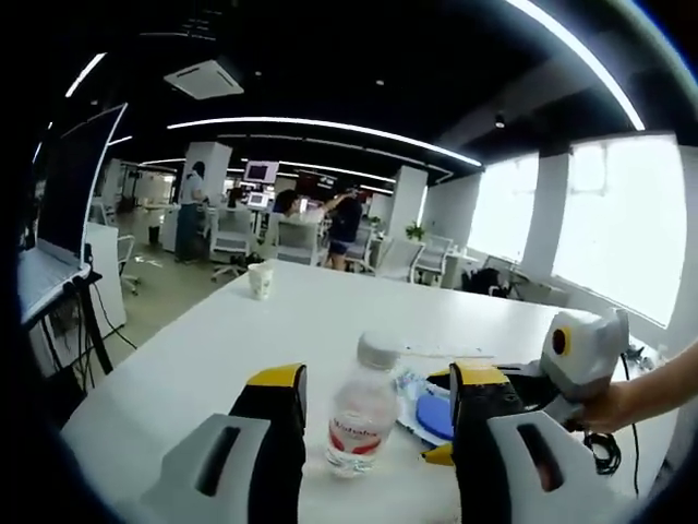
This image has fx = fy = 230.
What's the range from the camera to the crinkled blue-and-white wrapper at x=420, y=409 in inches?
approx. 11.2 inches
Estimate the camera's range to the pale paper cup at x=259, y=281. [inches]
approx. 21.5 inches
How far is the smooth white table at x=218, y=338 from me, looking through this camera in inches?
approx. 13.7 inches
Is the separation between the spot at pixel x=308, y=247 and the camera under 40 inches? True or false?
false
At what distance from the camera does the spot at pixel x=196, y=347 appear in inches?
approx. 11.9 inches
